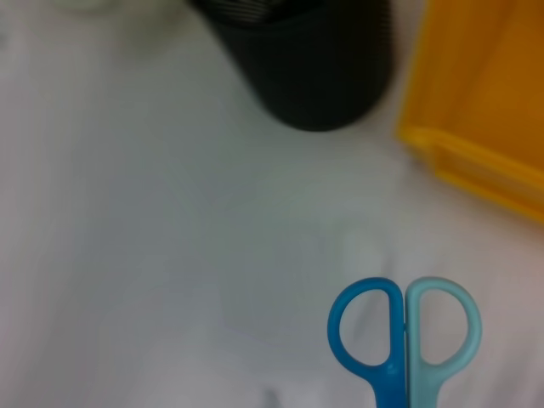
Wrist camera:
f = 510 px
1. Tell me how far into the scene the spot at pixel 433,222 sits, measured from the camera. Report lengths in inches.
10.0 inches
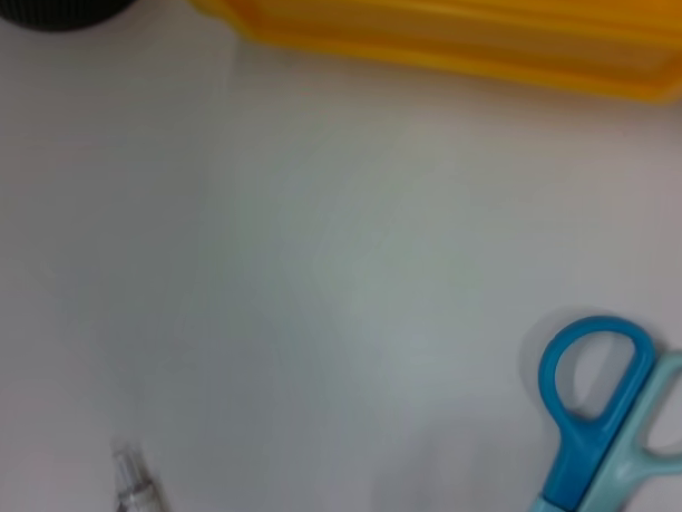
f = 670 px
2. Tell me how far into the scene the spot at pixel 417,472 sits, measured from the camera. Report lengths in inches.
7.8 inches
